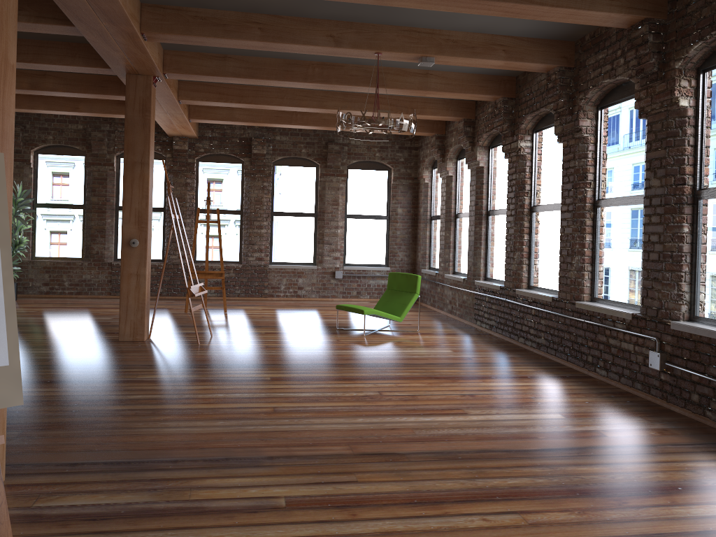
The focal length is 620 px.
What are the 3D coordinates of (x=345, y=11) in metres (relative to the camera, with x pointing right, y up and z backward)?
(-0.12, 2.14, -5.80)

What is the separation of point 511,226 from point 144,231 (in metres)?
4.54

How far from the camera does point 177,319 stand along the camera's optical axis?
9.03m

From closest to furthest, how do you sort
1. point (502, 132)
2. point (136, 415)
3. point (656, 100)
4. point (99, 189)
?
point (136, 415) < point (656, 100) < point (502, 132) < point (99, 189)

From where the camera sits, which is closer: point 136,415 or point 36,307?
point 136,415

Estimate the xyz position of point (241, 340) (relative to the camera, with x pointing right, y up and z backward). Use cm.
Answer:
(-140, -121, -746)

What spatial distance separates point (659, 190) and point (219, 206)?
8.81 metres

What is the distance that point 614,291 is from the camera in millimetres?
6010

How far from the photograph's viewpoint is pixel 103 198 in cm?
1167

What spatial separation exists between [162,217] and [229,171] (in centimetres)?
156

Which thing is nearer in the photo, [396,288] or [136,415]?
[136,415]

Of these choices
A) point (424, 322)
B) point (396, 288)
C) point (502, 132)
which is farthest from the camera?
point (424, 322)

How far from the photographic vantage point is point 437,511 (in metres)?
2.92

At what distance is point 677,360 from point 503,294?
3463 mm

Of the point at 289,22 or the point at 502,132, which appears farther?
the point at 502,132

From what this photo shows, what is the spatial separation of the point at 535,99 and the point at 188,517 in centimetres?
611

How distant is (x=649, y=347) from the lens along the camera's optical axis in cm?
519

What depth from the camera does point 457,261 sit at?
10592 mm

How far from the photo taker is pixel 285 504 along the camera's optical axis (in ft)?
9.67

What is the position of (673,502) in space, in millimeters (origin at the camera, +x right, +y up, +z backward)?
(1582, -1315, -3103)

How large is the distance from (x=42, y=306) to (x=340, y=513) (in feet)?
29.0

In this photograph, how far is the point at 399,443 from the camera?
3870mm

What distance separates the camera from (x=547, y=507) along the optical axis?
3.00 meters
